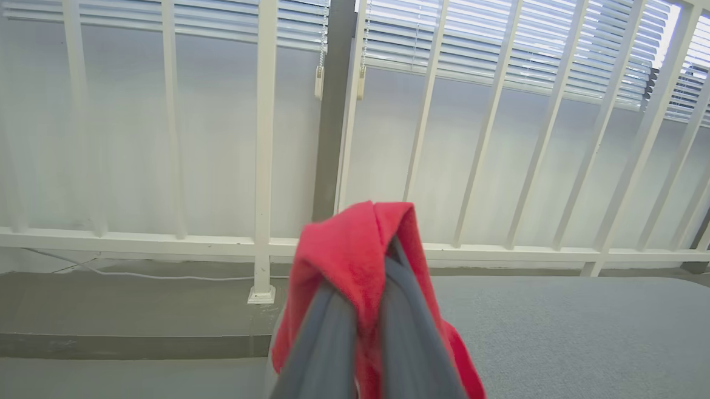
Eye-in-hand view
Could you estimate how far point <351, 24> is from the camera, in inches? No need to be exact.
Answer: 32 in.
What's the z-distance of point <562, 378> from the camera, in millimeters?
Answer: 324 mm.
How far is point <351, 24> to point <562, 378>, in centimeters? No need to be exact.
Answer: 87 cm.
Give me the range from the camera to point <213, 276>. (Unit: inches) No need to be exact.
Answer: 34 in.
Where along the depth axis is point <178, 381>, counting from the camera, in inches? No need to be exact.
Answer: 25 in.
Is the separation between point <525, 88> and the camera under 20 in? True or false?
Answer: False.
